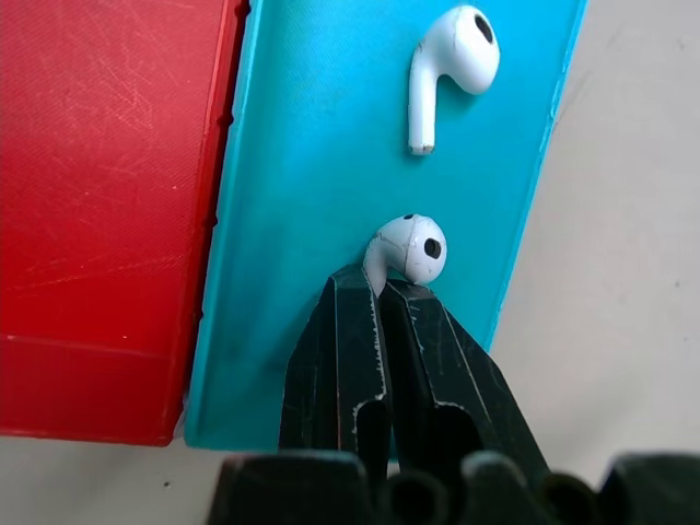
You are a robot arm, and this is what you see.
Question: What's the 3D distance point (19, 466) to the tray seen at (295, 130), in inches?
Answer: 3.7 inches

Question: Tell me if point (65, 413) is beyond 4 inches from the camera. Answer yes or no.
Answer: no

Question: What's the z-distance of the earbud seen at (408, 246) from the camera, in inches?
Answer: 3.4 inches

